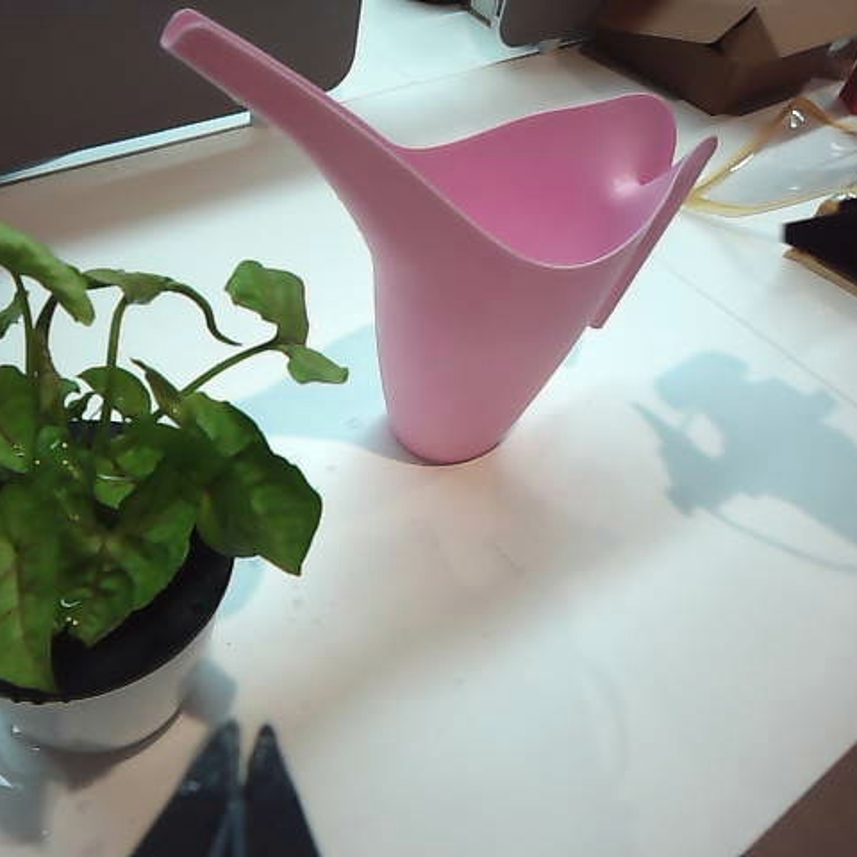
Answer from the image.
The side-to-side move that centers the gripper on the plant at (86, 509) is seven centimetres left.
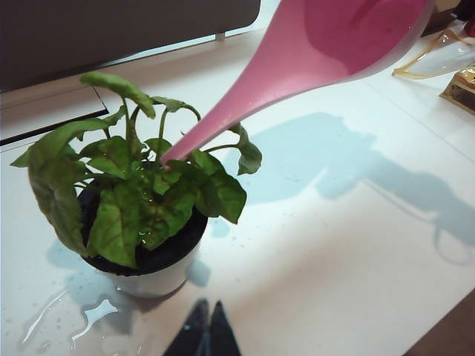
The side-to-side move that centers the gripper on the plant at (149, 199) is seven centimetres left.
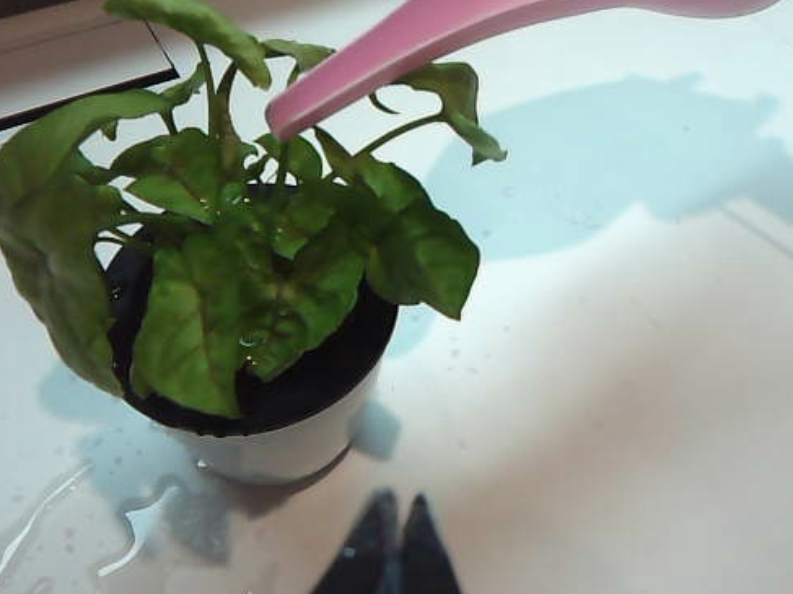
The side-to-side move that centers the gripper on the plant is seven centimetres left.
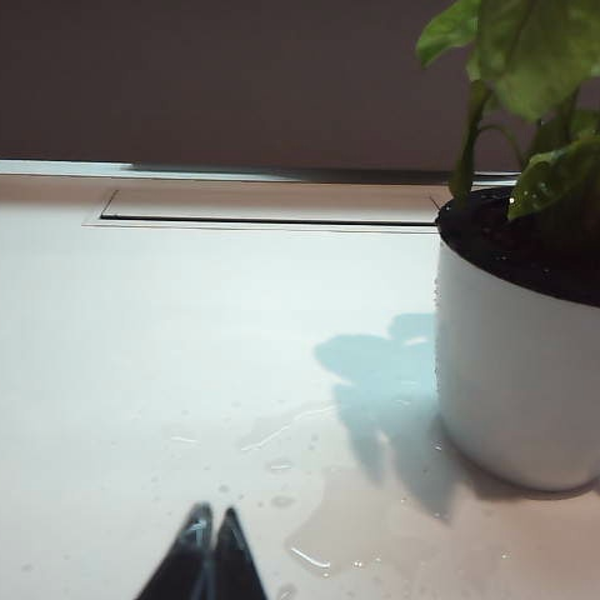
The side-to-side move that centers the gripper on the plant is thirteen centimetres right.
